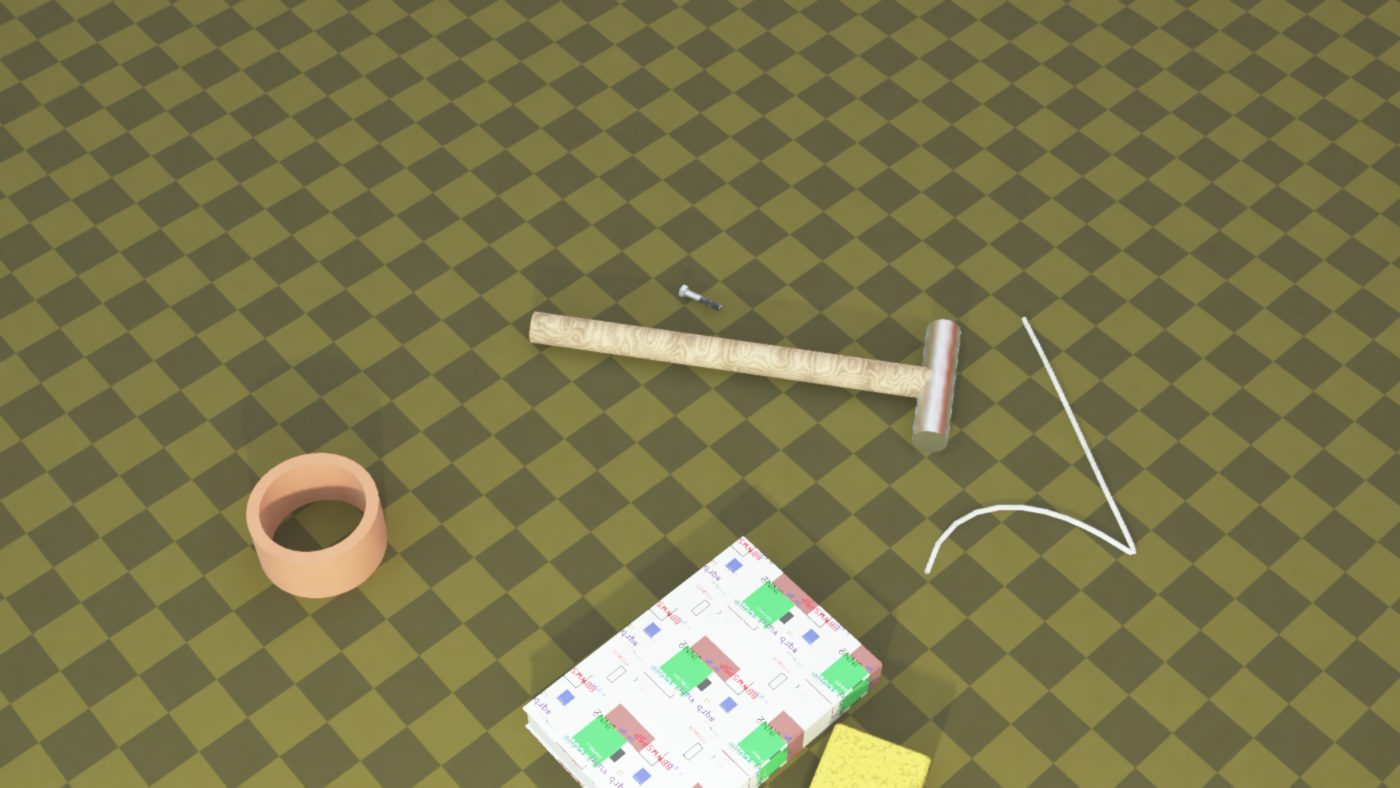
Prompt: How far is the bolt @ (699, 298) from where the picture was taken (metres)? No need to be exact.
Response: 1.5 m

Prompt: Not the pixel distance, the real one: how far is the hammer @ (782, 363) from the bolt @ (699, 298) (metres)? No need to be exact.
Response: 0.1 m

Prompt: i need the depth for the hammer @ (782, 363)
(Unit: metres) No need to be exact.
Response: 1.4 m

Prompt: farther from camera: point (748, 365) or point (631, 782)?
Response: point (748, 365)

